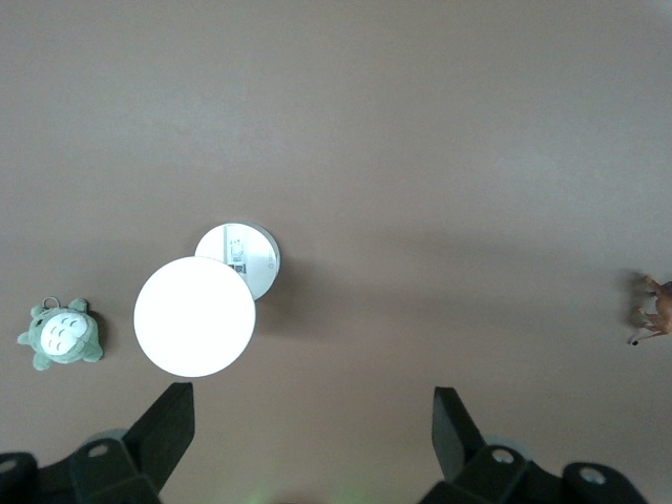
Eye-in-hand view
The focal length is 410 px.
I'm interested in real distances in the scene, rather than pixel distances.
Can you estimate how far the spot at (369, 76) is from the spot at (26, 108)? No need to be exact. About 482 mm.
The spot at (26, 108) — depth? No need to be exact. About 566 mm.
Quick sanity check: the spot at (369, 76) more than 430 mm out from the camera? Yes.
